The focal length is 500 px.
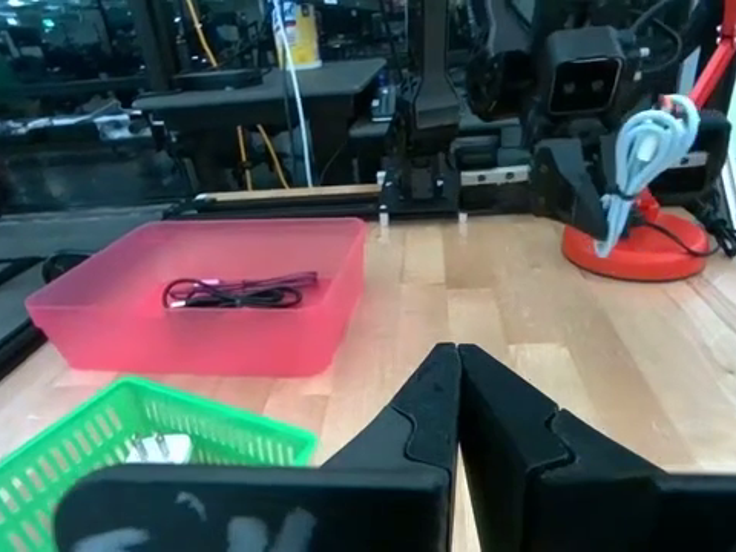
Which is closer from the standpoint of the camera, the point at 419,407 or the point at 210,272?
the point at 419,407

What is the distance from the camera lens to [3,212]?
11.280 feet

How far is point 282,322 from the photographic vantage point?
37.2 centimetres

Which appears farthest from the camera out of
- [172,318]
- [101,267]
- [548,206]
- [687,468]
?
[101,267]

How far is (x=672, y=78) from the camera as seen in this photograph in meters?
0.603

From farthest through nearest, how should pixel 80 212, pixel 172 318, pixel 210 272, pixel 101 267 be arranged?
pixel 80 212 > pixel 210 272 > pixel 101 267 > pixel 172 318

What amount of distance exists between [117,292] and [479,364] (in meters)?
0.493

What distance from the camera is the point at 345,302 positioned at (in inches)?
17.59

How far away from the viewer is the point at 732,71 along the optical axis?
1.790ft

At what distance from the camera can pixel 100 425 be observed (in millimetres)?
315

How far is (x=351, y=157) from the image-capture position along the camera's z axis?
98.5 cm

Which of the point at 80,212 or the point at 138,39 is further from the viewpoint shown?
the point at 80,212

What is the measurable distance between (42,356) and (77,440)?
0.203 m

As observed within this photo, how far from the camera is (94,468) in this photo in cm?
30.8

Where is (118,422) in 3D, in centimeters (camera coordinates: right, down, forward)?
(-15.8, 9.3, 32.3)

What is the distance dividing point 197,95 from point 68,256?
54.8 centimetres

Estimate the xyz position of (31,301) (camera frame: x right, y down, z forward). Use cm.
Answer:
(-27.1, 2.1, 41.4)

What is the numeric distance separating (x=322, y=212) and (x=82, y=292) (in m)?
0.334

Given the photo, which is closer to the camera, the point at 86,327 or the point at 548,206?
the point at 548,206

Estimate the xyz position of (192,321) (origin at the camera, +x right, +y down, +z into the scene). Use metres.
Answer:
(-0.133, 0.035, 0.386)

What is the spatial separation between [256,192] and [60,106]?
3113mm

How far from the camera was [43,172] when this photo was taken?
10.988ft

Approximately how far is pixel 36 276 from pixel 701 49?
118.24 inches
